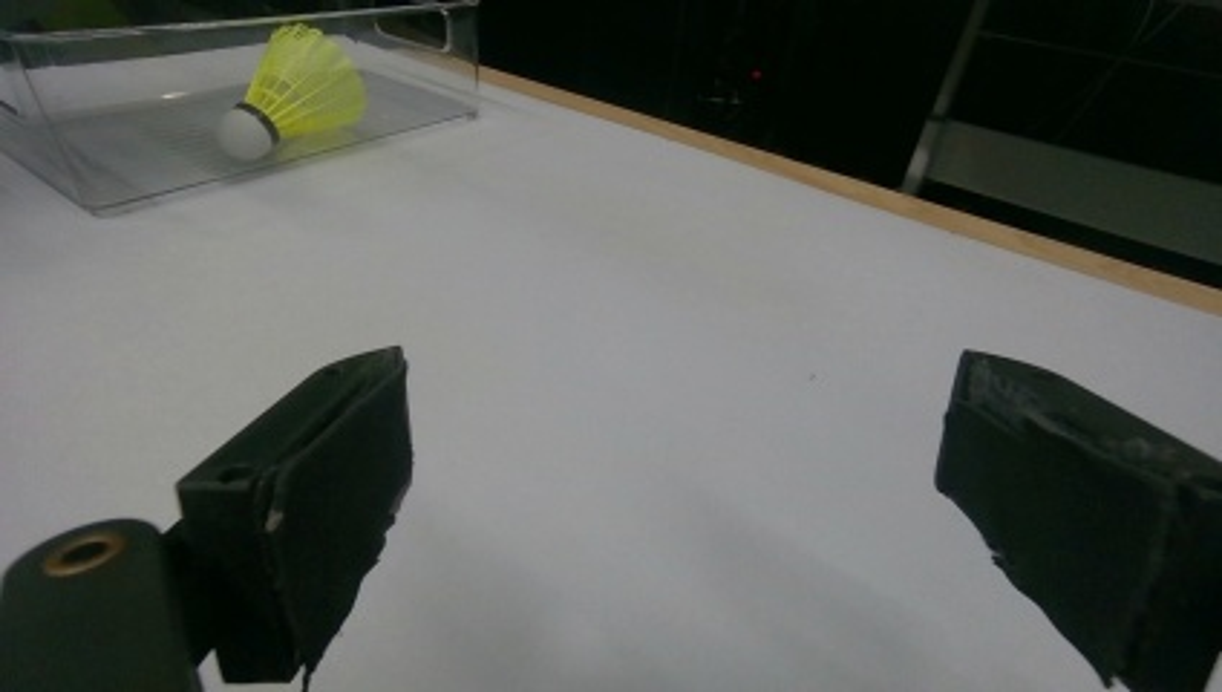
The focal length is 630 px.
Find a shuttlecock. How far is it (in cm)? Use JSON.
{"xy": [304, 99], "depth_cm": 34.7}
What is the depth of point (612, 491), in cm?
19.0
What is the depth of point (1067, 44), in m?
1.358
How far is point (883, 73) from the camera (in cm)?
149.5
